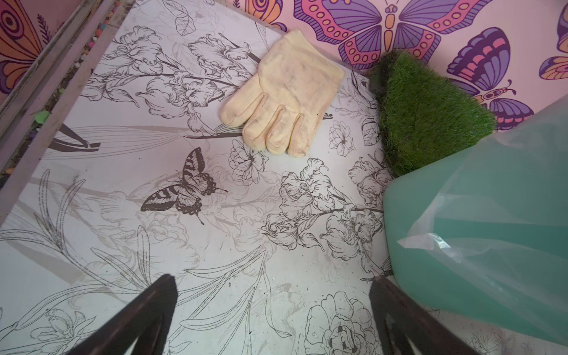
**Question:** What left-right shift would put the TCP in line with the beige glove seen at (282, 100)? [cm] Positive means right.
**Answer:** 1.3

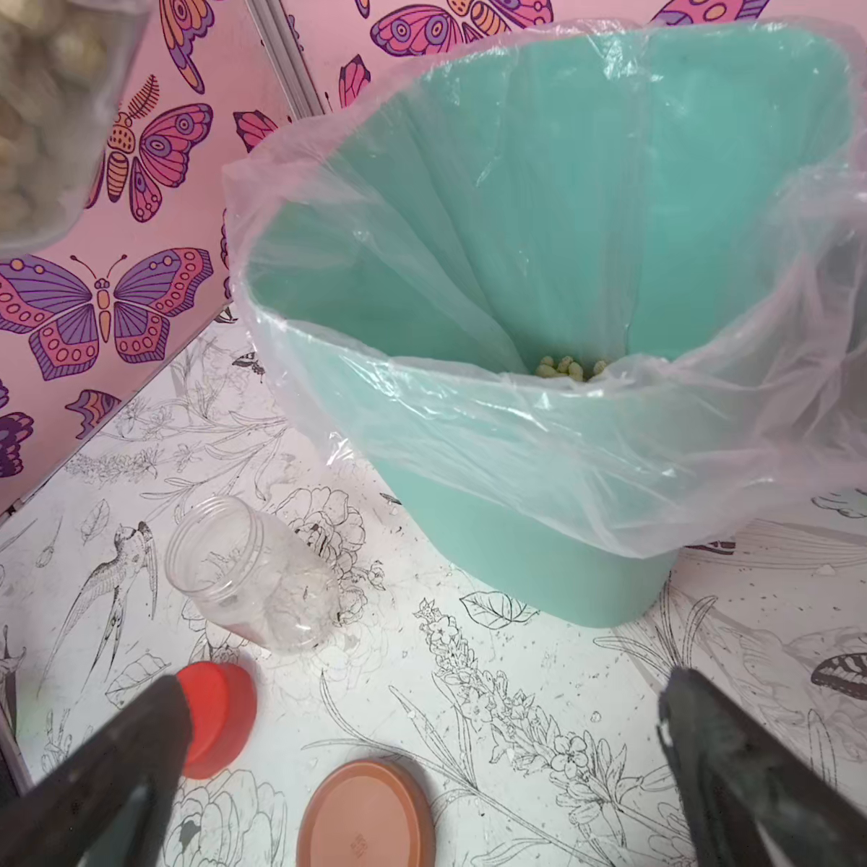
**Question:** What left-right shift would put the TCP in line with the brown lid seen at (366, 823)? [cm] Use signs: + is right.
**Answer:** -3.6

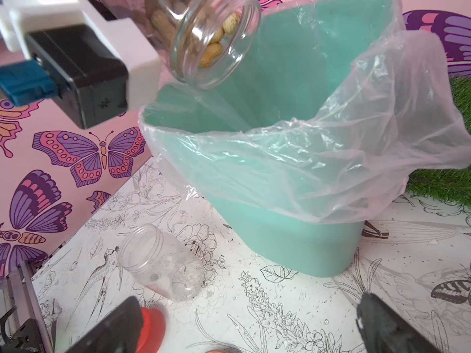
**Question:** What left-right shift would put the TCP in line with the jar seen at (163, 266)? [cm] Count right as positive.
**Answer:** -11.8

